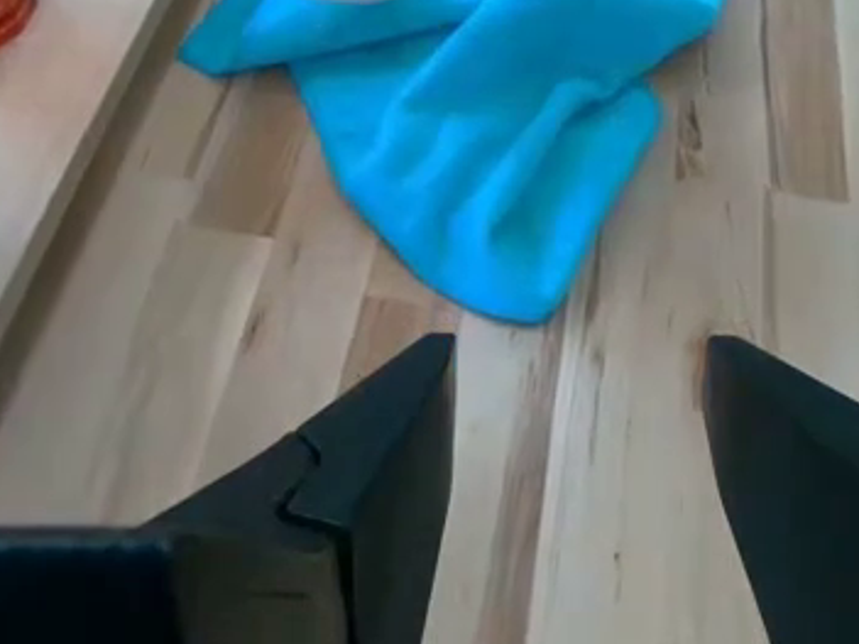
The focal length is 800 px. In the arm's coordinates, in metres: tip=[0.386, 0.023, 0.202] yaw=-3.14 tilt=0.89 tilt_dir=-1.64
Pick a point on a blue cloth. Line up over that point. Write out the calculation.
Blue cloth: at (480, 106)
Going straight down, the gripper lands at: (498, 584)
Gap right in the image ≈ -0.014 m
Gap up in the image ≈ 0.209 m
Image right, in the arm's axes = (cos(yaw), sin(yaw)) = (cos(-3.14), sin(-3.14)) = (-1.000, -0.002)
Image up, in the arm's axes = (-sin(yaw), cos(yaw)) = (0.002, -1.000)
Move = gap right × image right + gap up × image up = -0.014 × (-1.000, -0.002) + 0.209 × (0.002, -1.000) = (0.014, -0.209) m
Target = tip + move = (0.386, 0.023) + (0.014, -0.209) = (0.400, -0.186) m
Length of the move = √(0.014² + (-0.209)²) = 0.209 m
Lined up to begin with (within 0.02 m)? 0.209 ≥ 0.02, so no
